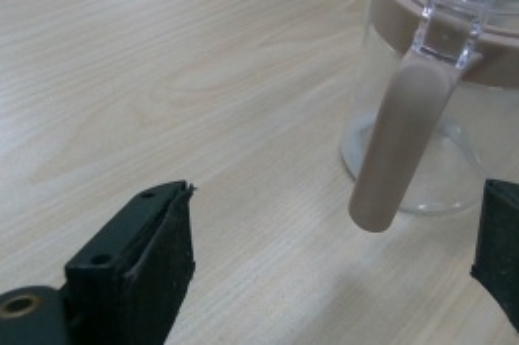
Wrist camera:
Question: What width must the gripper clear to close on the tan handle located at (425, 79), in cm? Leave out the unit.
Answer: 1.7

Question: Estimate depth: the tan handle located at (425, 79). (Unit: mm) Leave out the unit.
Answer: 122

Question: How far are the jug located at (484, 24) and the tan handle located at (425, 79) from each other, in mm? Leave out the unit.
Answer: 22

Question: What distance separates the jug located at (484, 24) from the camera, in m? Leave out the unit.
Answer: 0.120

